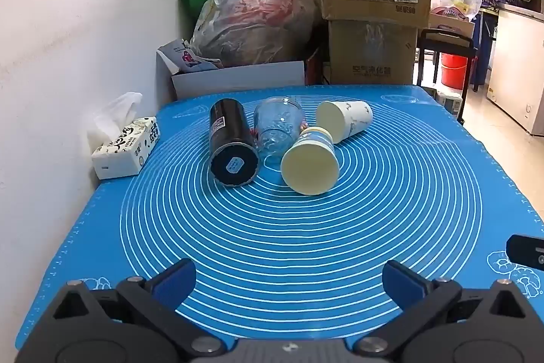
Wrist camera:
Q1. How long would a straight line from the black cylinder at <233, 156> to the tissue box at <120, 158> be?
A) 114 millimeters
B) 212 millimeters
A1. B

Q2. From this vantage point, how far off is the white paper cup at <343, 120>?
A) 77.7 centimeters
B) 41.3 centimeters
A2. B

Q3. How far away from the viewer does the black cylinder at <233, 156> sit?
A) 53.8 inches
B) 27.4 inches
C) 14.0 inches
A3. C

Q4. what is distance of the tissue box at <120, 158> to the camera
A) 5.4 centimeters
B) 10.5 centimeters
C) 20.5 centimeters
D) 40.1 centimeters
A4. D

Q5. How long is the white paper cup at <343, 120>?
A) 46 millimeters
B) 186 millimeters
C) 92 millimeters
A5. C

